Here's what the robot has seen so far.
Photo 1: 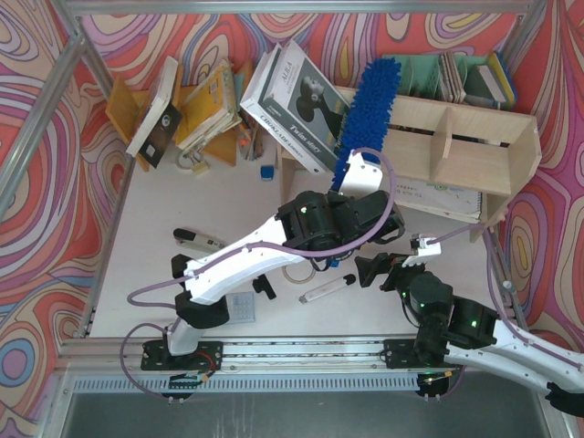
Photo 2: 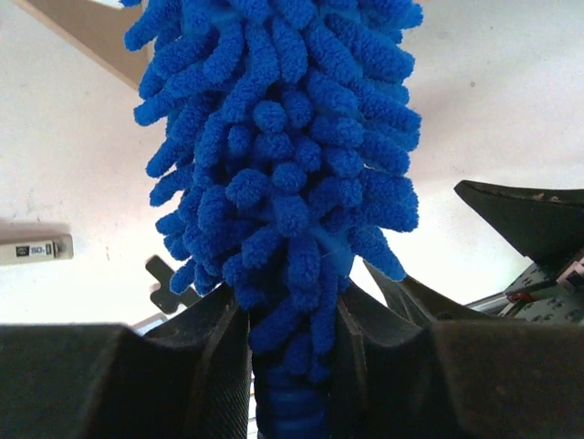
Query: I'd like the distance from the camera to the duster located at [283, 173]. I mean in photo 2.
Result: approx. 9.2 centimetres
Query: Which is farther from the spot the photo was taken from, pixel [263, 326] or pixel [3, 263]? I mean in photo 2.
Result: pixel [3, 263]
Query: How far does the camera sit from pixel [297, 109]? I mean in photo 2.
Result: approx. 9.3 centimetres
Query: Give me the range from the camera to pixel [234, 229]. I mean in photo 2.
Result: approx. 10.0 centimetres
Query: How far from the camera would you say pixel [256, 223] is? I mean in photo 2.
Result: approx. 10.0 centimetres
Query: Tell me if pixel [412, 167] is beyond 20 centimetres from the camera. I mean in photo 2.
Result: yes
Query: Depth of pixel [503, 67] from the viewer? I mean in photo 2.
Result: approx. 43.5 centimetres
